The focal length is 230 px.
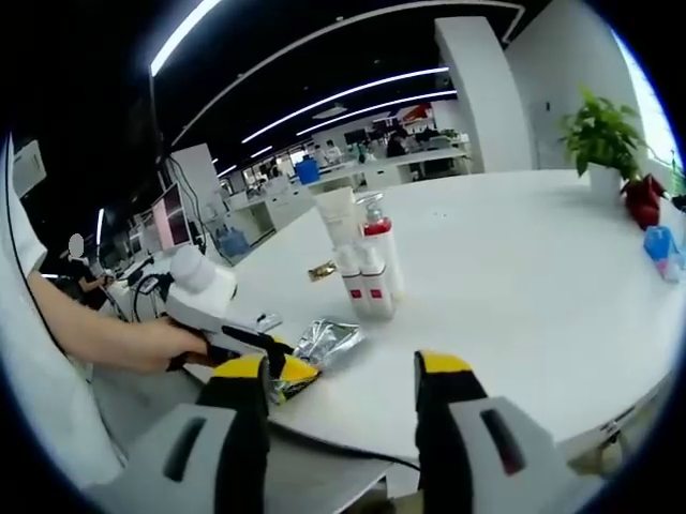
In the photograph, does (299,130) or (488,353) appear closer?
(488,353)

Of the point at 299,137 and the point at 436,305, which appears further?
the point at 299,137

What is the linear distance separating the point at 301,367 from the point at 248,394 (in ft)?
0.516

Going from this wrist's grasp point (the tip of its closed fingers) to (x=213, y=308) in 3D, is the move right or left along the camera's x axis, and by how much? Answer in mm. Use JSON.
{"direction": "left", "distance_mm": 131}

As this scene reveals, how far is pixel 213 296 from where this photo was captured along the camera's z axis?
188 mm

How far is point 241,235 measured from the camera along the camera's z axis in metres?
3.446

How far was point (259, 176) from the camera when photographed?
5197 mm

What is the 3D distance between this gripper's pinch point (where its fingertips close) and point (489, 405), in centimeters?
8.7

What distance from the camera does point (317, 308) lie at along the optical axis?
39.1 centimetres

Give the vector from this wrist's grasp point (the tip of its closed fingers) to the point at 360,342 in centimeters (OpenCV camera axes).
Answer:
(1.5, 6.2, 16.3)

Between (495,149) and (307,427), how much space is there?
291.3 cm

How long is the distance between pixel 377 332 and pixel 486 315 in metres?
0.154

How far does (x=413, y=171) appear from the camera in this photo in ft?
9.706

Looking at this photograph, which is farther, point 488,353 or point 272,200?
point 272,200

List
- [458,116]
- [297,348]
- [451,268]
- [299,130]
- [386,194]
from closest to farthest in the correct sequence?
[297,348], [451,268], [386,194], [458,116], [299,130]

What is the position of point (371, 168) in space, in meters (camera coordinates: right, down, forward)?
(0.345, -0.994, 2.415)

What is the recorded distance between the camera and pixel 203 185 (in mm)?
3865

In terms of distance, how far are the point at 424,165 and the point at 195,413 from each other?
335.5 centimetres

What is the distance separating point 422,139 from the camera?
3.398 meters

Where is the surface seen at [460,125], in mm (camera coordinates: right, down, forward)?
(2907, -3175, 4250)

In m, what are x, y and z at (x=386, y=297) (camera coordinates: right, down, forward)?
(0.061, 0.055, 0.294)

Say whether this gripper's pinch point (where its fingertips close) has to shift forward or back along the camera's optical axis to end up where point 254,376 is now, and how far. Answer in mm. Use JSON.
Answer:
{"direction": "back", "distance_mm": 46}

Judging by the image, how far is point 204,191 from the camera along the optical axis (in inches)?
152.63

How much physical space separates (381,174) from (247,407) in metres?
2.544

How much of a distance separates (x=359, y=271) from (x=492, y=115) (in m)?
2.750

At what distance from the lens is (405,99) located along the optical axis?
4.301 meters

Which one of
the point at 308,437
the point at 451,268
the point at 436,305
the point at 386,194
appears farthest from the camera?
the point at 386,194
